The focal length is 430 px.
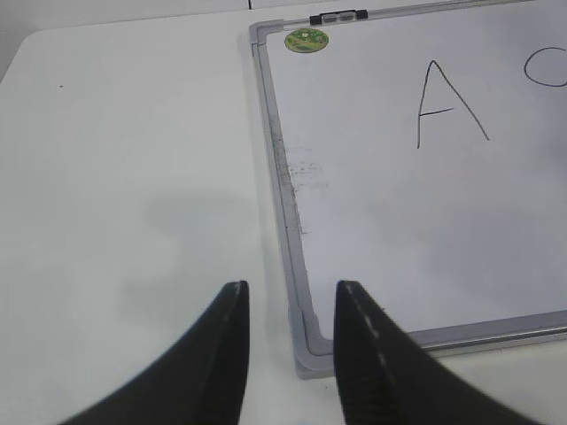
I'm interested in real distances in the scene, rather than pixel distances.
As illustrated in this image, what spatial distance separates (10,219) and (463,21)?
1.825 feet

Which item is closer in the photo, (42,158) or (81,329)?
(81,329)

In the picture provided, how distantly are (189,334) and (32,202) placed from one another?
394 mm

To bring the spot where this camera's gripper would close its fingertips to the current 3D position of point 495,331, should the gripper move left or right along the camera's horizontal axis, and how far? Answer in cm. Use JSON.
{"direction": "right", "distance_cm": 14.6}

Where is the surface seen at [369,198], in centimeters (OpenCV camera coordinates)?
(7.7, 0.1, 38.9)

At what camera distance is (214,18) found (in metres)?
0.603

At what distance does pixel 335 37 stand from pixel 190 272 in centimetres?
35.5

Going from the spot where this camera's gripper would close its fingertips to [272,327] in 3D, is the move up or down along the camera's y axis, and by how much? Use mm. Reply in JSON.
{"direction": "down", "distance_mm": 64}

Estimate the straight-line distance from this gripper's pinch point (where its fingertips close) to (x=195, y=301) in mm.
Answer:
238

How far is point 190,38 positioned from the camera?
0.576 m

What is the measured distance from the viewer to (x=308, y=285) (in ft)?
1.115

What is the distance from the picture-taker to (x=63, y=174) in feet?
1.431

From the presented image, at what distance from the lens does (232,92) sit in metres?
0.501

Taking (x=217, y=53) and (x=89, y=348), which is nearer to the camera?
(x=89, y=348)

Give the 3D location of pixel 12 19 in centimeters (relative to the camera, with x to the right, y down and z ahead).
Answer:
(-37.6, -24.8, 61.0)

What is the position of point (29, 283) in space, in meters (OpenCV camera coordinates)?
(-0.208, 0.070, 0.361)

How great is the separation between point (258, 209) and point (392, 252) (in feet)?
0.405

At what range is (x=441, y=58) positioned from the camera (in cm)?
51.0

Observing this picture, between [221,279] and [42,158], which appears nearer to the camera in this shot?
[221,279]

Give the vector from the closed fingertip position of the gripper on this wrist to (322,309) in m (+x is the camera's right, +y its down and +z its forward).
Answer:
(0.027, 0.052, 0.206)

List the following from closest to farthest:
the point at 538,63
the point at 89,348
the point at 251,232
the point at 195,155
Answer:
the point at 89,348, the point at 251,232, the point at 195,155, the point at 538,63

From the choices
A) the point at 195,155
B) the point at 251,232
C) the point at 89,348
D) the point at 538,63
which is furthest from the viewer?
the point at 538,63

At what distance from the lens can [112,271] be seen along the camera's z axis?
36.4cm

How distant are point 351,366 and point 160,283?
0.929ft

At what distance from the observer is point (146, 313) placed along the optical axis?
13.33 inches

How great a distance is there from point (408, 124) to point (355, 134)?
56mm

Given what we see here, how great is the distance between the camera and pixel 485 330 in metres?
0.309
